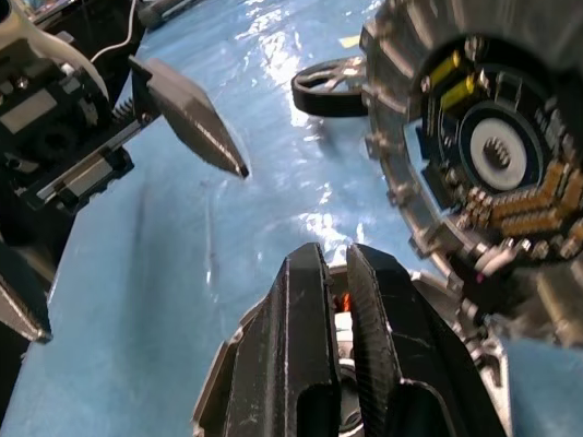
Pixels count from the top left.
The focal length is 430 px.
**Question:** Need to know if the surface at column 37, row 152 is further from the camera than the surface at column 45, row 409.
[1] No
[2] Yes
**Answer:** 1

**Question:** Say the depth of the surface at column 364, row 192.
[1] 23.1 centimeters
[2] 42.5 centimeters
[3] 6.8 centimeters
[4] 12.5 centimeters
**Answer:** 1

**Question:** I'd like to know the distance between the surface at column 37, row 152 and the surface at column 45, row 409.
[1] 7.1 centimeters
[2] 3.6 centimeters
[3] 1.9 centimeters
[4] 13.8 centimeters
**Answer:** 4

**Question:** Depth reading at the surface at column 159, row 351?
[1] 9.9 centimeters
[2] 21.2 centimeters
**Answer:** 2

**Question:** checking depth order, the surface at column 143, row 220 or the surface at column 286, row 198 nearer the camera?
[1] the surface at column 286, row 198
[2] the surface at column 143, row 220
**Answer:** 1

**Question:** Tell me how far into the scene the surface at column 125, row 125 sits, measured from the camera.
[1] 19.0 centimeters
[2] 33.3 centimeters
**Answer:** 1

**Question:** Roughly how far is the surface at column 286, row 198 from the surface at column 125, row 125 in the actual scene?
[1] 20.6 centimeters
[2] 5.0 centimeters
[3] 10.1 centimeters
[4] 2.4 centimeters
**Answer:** 3

